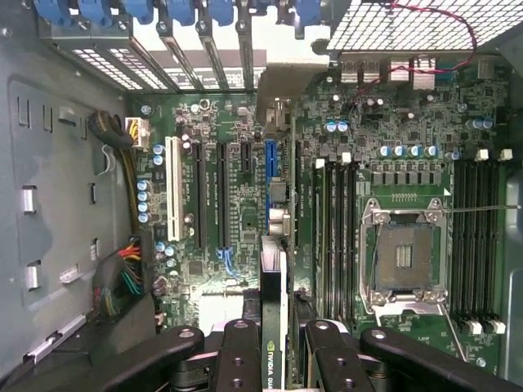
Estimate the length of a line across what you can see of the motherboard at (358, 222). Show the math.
Actual size: about 31.6 cm
Opposite edges: (141, 225), (503, 220)
Size in the image = sqrt((503 - 141)^2 + (225 - 220)^2) = 362 px
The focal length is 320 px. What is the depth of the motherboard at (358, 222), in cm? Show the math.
Distance from the camera = focal length * actual size / size in the image = 320 * 31.6 / 362 = 27.9 cm
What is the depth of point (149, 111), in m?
0.272
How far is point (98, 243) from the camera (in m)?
0.224
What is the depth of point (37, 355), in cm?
15.7
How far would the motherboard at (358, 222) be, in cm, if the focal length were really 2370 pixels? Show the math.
Distance from the camera = focal length * actual size / size in the image = 2370 * 31.6 / 362 = 206.9 cm
